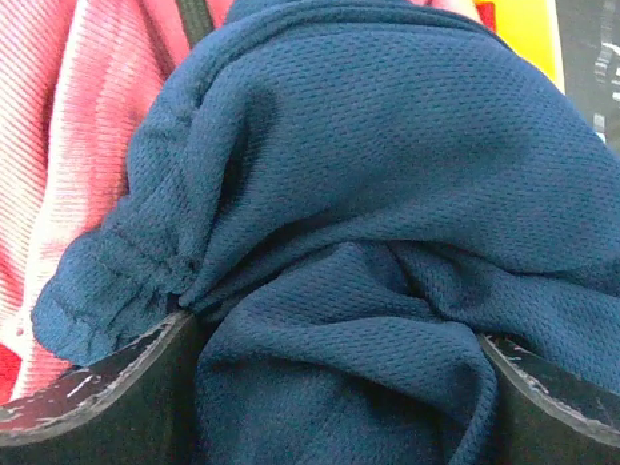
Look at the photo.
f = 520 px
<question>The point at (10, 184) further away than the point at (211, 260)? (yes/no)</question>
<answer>Yes</answer>
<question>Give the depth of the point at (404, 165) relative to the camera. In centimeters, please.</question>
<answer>11.0 centimetres, roughly.</answer>
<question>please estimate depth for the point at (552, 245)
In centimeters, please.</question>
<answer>About 11.0 centimetres.</answer>
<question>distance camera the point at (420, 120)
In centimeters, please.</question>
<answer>Roughly 10.5 centimetres.</answer>
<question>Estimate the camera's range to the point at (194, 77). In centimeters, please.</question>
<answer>11.6 centimetres or so.</answer>
